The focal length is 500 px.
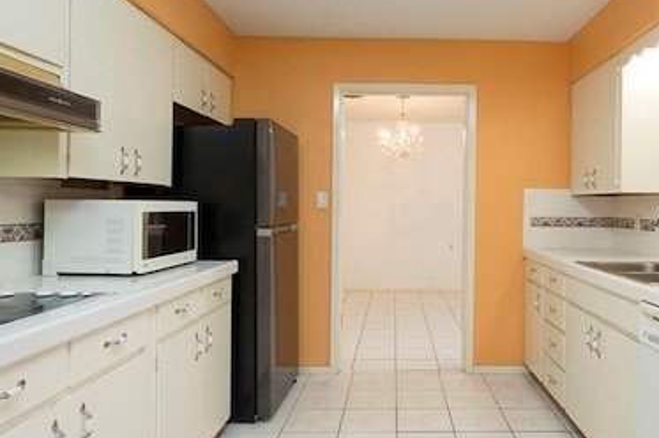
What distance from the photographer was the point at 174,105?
2827 mm

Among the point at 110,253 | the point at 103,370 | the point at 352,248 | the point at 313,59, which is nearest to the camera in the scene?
the point at 103,370

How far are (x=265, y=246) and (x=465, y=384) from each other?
1687 millimetres

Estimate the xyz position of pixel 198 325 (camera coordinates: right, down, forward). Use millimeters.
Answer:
(-561, 477, 2380)

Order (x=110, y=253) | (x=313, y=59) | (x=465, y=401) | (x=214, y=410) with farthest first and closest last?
(x=313, y=59) > (x=465, y=401) > (x=214, y=410) > (x=110, y=253)

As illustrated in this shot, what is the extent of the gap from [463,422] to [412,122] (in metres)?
4.93

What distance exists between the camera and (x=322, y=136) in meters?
3.64

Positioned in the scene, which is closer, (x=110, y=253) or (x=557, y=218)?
(x=110, y=253)

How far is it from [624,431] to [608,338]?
0.38m

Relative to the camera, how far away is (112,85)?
217 cm

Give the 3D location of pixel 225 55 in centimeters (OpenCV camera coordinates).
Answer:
(-66, -109, 348)

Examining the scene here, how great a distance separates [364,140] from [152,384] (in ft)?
18.5

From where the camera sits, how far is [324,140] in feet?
11.9

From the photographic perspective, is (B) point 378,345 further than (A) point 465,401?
Yes

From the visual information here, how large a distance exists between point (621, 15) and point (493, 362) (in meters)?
2.43

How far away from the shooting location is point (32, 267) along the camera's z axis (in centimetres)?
220

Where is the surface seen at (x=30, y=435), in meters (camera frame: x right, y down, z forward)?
(-0.70, 0.52, 1.36)

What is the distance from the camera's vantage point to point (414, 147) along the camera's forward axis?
20.4ft

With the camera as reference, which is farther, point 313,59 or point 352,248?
point 352,248

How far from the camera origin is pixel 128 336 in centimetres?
178

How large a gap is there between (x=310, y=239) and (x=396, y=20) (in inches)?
62.9

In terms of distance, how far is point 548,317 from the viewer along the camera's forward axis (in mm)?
2915

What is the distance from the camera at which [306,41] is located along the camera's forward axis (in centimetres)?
364
